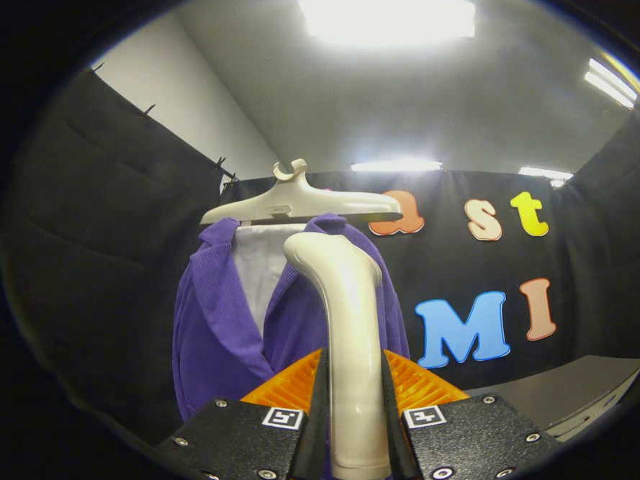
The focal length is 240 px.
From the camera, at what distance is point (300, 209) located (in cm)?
39.6

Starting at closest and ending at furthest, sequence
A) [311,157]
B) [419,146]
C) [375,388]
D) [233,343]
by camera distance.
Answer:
1. [375,388]
2. [233,343]
3. [419,146]
4. [311,157]

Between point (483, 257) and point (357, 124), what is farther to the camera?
point (357, 124)

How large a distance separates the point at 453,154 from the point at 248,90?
99.48 inches

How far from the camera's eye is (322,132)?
247.3cm

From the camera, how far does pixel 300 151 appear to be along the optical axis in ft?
9.433

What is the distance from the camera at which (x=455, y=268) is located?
2.593ft

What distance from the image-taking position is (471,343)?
636mm

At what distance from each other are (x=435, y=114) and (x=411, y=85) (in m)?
0.509

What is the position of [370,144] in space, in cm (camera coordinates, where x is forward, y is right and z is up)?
(259.7, 57.2, 133.7)

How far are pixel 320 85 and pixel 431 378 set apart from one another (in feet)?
7.771

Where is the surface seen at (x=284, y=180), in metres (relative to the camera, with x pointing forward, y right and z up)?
(0.434, -0.069, 0.130)

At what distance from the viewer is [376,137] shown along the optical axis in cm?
246.0

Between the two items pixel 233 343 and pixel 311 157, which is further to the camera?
pixel 311 157

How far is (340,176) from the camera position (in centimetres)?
112.8

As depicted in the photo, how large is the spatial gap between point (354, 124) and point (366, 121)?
0.428ft

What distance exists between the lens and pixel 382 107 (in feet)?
6.406
